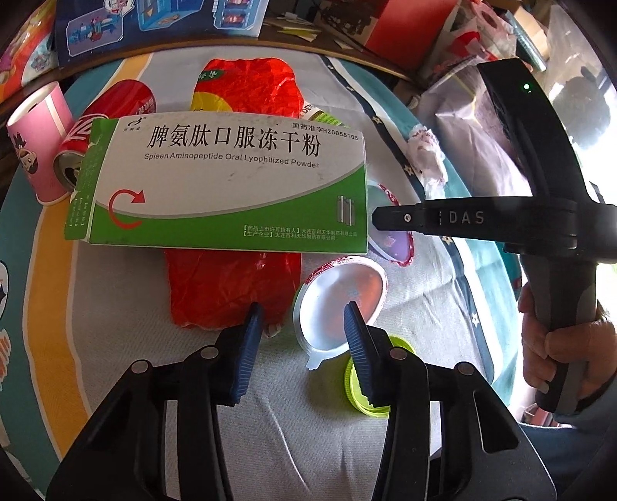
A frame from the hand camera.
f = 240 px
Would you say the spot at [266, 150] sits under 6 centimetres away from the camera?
No.
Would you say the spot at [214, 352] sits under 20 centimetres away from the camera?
Yes.
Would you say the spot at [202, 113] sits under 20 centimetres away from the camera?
Yes.
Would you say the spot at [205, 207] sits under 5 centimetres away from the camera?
No.
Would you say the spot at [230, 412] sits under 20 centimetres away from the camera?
Yes.
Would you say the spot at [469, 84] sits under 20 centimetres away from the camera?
No.
